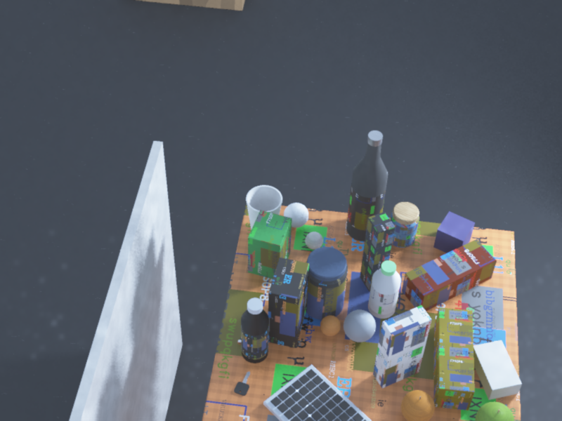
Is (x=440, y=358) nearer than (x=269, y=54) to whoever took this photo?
Yes

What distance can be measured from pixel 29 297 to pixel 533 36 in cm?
213.8

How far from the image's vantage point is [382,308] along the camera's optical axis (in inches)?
80.67

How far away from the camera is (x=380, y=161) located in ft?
6.755

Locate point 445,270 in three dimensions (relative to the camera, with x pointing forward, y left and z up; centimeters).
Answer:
(208.3, -35.0, -12.8)

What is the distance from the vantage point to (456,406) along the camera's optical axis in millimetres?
1931

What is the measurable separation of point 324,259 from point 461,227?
1.205 feet

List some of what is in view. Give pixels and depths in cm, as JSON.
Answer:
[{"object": "box", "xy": [268, 243], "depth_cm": 204.8}, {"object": "jar", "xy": [404, 224], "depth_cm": 213.8}]

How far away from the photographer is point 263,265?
2.112 meters

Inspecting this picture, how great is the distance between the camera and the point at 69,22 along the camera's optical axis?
12.315 ft

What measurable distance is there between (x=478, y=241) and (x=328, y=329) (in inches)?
15.68

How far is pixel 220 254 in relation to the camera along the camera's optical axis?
3.031 meters

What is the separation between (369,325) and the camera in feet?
6.545

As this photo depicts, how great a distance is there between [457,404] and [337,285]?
33.3 cm

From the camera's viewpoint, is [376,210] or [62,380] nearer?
[376,210]

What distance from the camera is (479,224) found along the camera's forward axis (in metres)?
3.136

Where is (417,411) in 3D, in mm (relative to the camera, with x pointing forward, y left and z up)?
(1874, -262, -387)

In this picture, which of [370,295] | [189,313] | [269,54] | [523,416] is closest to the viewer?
[370,295]
